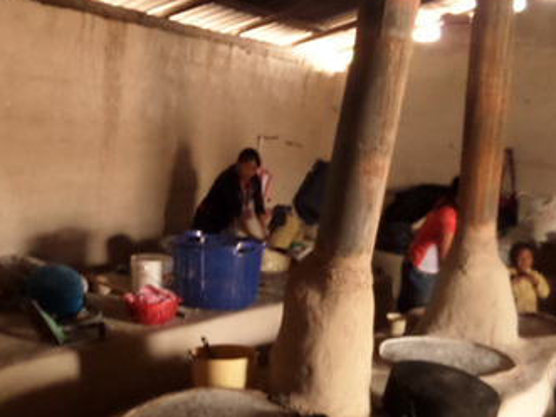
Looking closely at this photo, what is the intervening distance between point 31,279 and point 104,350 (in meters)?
0.56

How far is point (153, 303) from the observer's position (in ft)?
9.78

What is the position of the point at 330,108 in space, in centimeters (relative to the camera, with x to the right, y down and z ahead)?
(62, -122, 751)

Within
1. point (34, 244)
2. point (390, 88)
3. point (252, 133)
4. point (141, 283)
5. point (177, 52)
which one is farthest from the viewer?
point (252, 133)

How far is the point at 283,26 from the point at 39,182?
300cm

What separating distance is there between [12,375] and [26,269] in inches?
39.6

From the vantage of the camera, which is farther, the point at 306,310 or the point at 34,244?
the point at 34,244

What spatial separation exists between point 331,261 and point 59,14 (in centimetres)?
306

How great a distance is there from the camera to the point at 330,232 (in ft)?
7.55

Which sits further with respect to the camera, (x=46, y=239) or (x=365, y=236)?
(x=46, y=239)

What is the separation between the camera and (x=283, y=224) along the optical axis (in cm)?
540

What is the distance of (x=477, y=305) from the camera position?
10.6 ft

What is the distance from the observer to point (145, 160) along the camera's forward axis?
16.8ft

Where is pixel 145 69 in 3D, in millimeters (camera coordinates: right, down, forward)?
(-1112, -1161, 4986)

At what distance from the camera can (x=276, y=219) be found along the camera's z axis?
5511 millimetres

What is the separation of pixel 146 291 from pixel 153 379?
435 millimetres

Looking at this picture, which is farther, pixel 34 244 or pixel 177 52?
pixel 177 52

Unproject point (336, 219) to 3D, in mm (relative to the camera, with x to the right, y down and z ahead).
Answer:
(212, 40, 2291)

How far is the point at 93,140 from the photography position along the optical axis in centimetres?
463

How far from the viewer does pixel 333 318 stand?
2.24 meters

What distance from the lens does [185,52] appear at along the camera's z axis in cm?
536

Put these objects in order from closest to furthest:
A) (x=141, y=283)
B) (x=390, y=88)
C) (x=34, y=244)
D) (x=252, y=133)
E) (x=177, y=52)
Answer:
1. (x=390, y=88)
2. (x=141, y=283)
3. (x=34, y=244)
4. (x=177, y=52)
5. (x=252, y=133)

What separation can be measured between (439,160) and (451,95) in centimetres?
72
